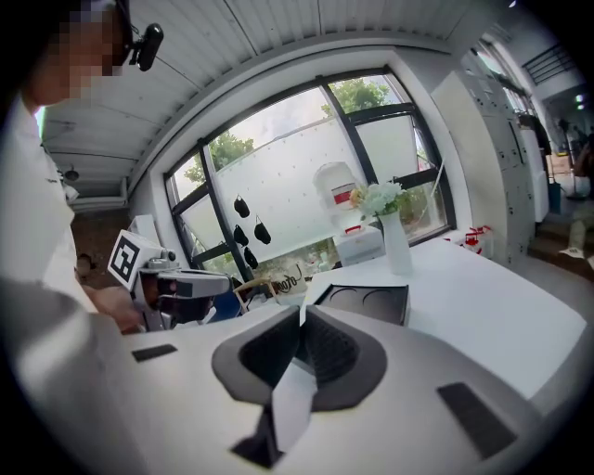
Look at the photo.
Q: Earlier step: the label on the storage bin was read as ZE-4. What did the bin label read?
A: The bin label read ZE-4.
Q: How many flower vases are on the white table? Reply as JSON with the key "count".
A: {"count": 1}
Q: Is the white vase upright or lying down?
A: The white vase is standing upright.
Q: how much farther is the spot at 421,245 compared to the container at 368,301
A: About 263 millimetres.
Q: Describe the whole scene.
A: A gripper with dark jaws points toward a white table in a bright room, with a vase of pale flowers and a dark tray-like object on the table. Behind it is a large dark-framed window with trees outside and several dark shapes hanging in front of it. A person in white stands on the left, near a device carrying a black-and-white square marker.
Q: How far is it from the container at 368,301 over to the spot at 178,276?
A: About 396 millimetres.
